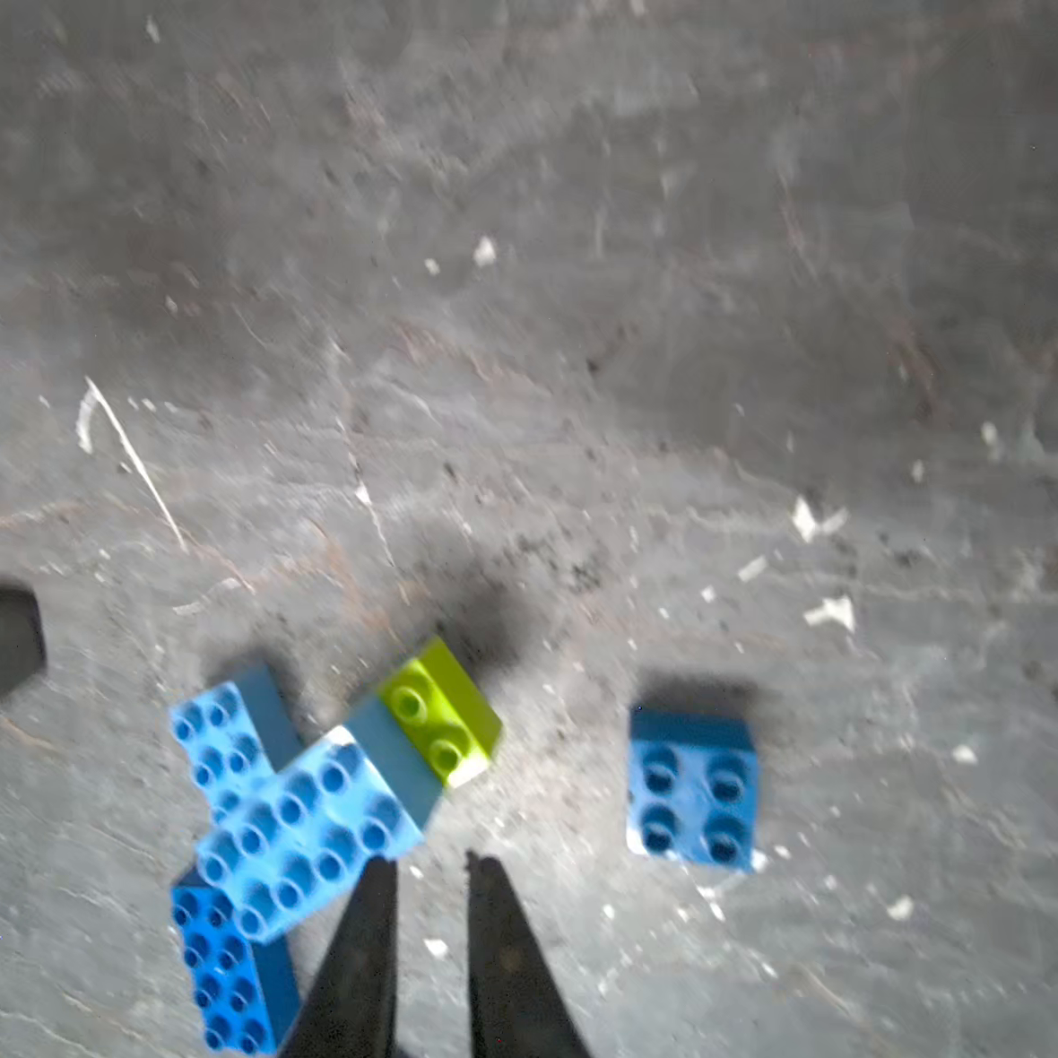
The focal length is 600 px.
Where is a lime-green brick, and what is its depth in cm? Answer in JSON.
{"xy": [449, 723], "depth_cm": 16.1}
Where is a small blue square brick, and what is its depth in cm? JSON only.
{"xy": [234, 730], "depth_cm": 20.7}
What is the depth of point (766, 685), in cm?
17.0
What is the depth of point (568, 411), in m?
0.17
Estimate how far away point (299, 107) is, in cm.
18.5
